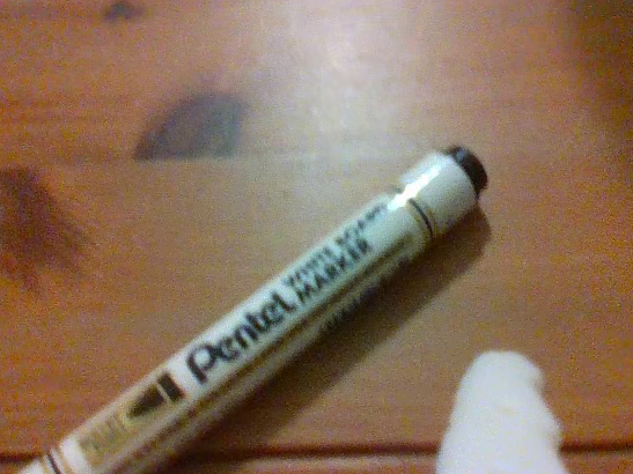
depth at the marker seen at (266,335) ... 7.0 centimetres
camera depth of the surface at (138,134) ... 9.3 centimetres
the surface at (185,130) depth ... 9.3 centimetres
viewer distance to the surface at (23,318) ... 8.3 centimetres
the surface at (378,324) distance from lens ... 8.0 centimetres
